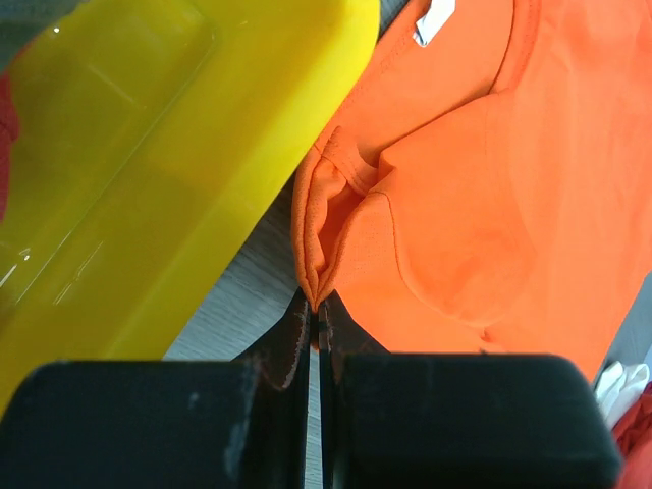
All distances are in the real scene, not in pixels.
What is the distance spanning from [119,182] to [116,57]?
36 mm

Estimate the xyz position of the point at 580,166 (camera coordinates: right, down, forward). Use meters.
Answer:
(0.204, -0.065, 0.320)

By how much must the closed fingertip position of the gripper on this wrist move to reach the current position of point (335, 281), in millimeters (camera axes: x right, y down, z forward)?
(7, -3, 21)

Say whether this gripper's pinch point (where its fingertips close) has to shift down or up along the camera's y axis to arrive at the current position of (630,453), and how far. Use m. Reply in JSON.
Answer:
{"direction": "down", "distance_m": 0.260}

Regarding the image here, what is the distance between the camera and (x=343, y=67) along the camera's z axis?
0.301 ft

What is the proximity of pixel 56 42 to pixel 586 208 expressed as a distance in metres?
0.384

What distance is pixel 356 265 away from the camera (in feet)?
0.598

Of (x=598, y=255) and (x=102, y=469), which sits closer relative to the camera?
(x=102, y=469)

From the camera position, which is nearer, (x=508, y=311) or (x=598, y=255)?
(x=508, y=311)

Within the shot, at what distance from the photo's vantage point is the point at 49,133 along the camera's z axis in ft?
0.362

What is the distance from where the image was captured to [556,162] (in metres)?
0.293

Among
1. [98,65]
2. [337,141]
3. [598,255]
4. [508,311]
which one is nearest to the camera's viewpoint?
[98,65]

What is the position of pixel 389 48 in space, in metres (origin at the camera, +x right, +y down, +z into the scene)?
(0.029, -0.092, 0.184)

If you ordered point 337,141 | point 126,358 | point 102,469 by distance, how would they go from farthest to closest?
point 337,141 → point 126,358 → point 102,469

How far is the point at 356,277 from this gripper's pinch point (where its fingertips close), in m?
0.040

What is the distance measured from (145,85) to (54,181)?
0.128 feet

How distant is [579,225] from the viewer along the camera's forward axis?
1.135 ft

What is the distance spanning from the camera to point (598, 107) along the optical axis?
12.36 inches

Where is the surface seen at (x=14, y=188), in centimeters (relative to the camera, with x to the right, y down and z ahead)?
(-8.6, -1.6, 10.9)

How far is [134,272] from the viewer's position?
0.087 meters

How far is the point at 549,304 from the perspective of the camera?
341 mm

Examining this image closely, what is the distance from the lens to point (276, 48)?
98 mm

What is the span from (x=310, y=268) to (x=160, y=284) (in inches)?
3.18

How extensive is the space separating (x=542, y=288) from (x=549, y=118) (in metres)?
0.133

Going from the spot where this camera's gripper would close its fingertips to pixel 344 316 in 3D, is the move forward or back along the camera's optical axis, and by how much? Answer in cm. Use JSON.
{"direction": "back", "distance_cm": 3.5}

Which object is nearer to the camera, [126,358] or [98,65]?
[126,358]

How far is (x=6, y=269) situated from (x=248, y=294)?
8.1cm
